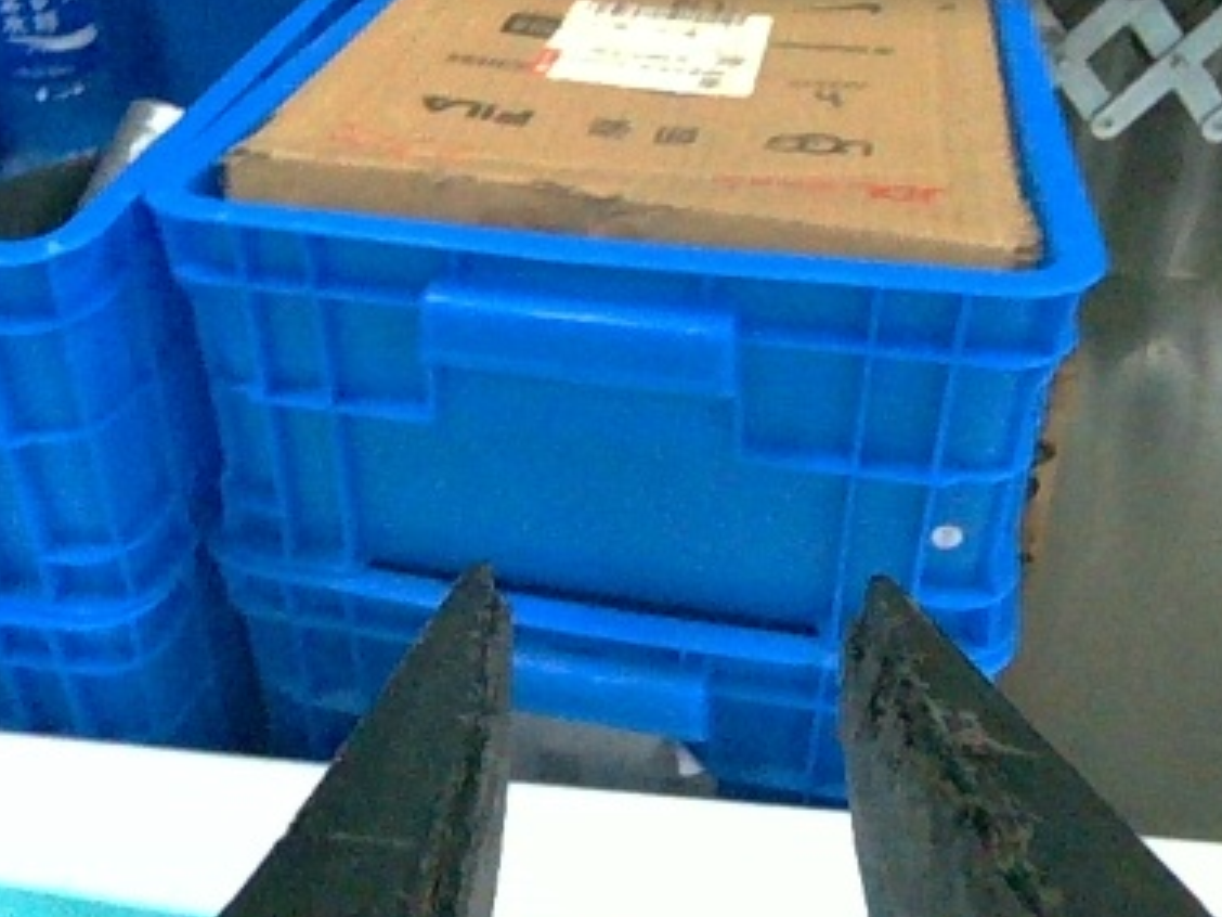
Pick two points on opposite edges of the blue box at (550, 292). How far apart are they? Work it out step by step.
Actual span ~ 29.3 cm
Edges: (185, 288), (1076, 299)
Span in the image = sqrt((1076 - 185)**2 + (299 - 288)**2) = 891 px
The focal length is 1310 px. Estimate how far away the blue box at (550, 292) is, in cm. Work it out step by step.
Distance = focal length * actual span / span in the image = 1310 * 29.3 / 891 = 43.1 cm
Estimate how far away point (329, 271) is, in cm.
43.8
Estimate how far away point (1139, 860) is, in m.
0.070
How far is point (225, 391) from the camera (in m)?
0.479
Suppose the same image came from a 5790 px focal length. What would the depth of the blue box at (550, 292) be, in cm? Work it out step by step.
Distance = focal length * actual span / span in the image = 5790 * 29.3 / 891 = 190.4 cm
